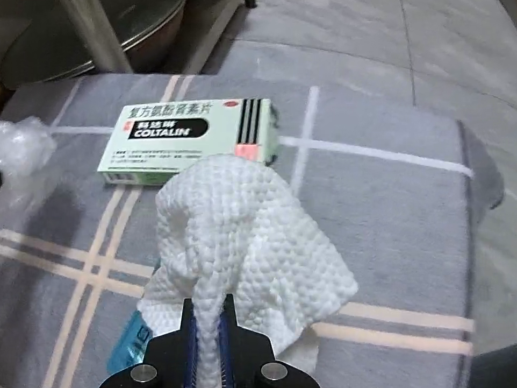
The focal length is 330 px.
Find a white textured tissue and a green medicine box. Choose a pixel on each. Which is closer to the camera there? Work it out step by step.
White textured tissue: at (241, 226), depth: about 11.7 cm
Green medicine box: at (190, 140), depth: about 23.6 cm
Compare the depths: 11.7 < 23.6
Closer to the camera: white textured tissue
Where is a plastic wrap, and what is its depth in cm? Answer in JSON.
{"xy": [11, 148], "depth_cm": 17.5}
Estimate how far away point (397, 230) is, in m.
0.195
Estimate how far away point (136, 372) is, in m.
0.077
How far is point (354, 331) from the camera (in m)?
0.177
